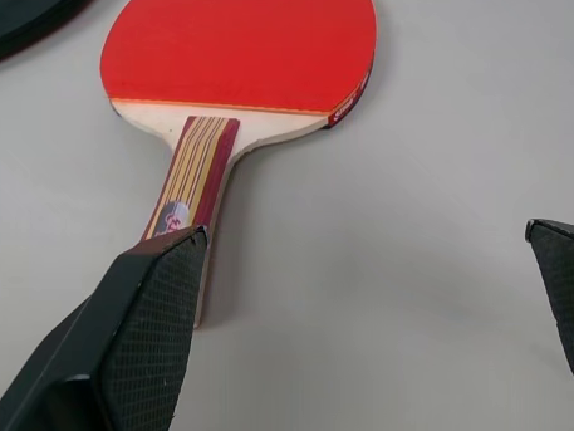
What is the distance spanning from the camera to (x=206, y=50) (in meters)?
0.270

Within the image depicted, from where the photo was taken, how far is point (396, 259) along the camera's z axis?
0.208 meters

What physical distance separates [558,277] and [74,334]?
8.4 cm

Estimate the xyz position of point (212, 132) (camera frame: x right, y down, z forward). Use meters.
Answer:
(-0.034, -0.038, 0.229)

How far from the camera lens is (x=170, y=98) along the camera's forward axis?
0.822 ft

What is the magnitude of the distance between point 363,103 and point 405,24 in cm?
7.5

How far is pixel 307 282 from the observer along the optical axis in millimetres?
207

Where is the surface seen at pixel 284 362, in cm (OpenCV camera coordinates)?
(-0.1, 5.4, 18.6)

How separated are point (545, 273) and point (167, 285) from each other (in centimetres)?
7.3

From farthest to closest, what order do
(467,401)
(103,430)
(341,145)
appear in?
(341,145), (467,401), (103,430)

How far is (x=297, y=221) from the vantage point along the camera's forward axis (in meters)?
0.223

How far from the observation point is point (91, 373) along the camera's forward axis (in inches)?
2.36

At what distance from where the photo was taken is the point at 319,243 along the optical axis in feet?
0.710

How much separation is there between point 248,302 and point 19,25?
238 millimetres

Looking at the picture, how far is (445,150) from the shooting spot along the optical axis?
237 millimetres

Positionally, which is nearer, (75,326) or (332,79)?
(75,326)

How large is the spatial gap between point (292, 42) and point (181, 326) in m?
0.213

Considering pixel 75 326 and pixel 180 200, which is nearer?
pixel 75 326

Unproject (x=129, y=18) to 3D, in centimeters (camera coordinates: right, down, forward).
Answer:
(-9.2, -11.6, 29.2)

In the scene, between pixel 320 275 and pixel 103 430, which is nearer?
pixel 103 430

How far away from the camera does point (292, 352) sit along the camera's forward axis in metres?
0.189

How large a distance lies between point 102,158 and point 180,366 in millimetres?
194

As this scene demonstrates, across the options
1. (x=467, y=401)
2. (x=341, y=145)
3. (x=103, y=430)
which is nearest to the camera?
(x=103, y=430)
